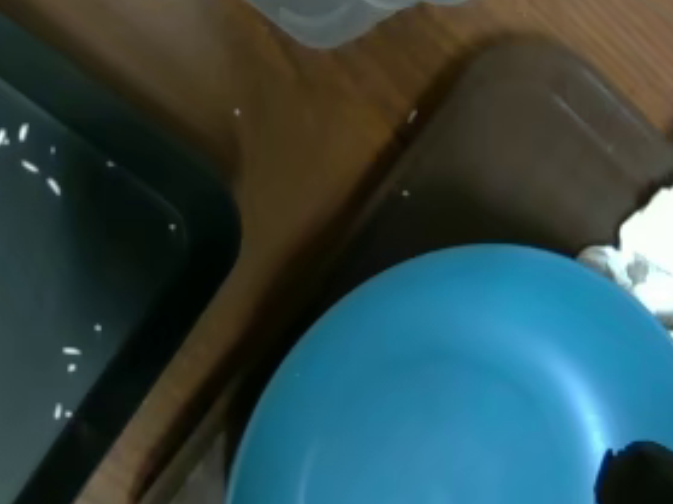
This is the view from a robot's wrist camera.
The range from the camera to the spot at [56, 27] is 28.1cm.
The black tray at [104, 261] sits 28.1cm from the camera.
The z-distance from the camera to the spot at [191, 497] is 29.0cm.
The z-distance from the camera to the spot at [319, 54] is 32.3cm.
